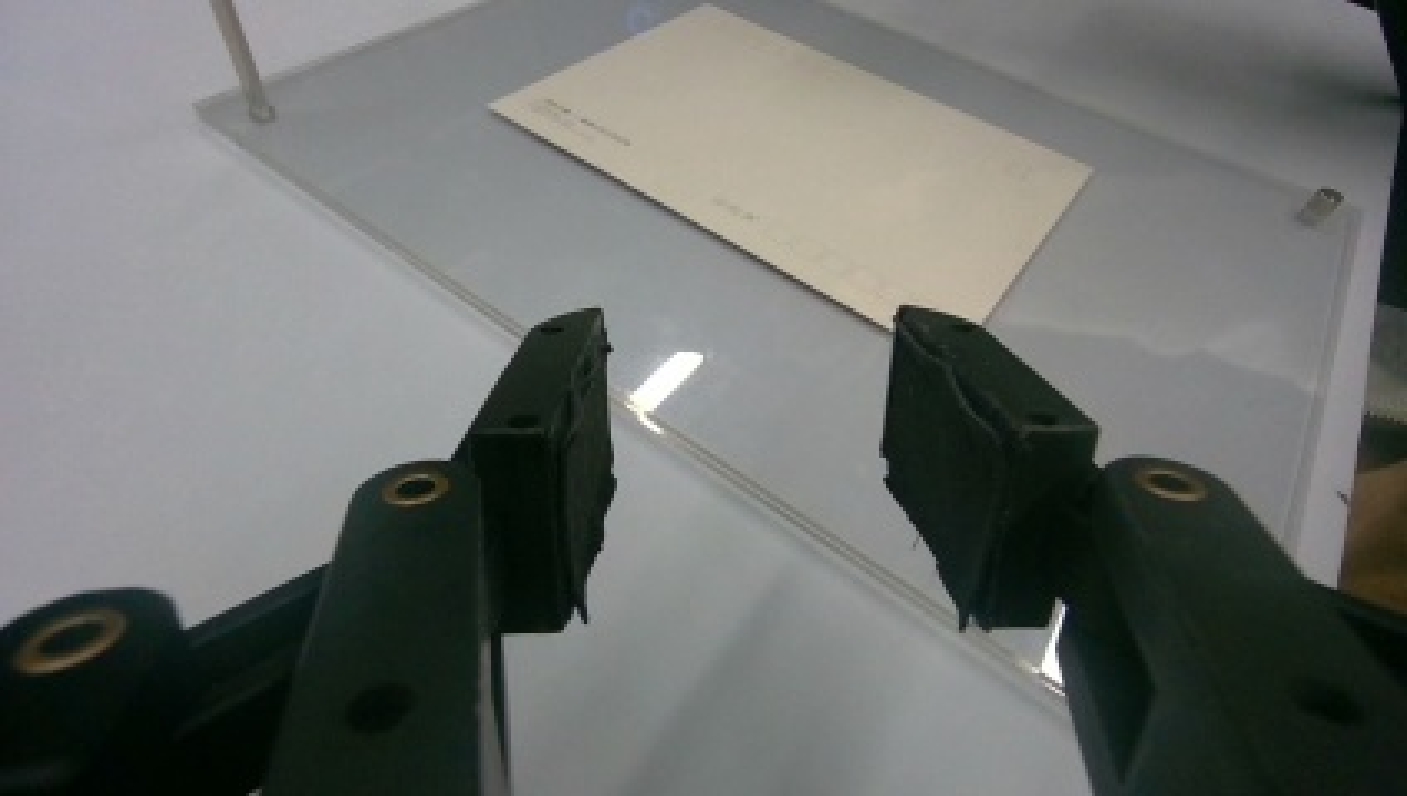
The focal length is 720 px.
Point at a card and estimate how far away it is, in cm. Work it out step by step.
Pixel: (798, 150)
Opposite edges: (566, 67), (1027, 264)
Span in pixels = √((1027 − 566)² + (264 − 67)²) = 501 px
Actual span ≈ 19.0 cm
Depth = focal length × actual span ÷ span in pixels = 720 × 19.0 ÷ 501 = 27.3 cm
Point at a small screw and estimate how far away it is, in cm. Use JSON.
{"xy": [1322, 203], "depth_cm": 27.1}
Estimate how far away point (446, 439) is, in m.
0.169
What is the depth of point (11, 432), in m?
0.158
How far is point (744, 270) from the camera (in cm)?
21.9
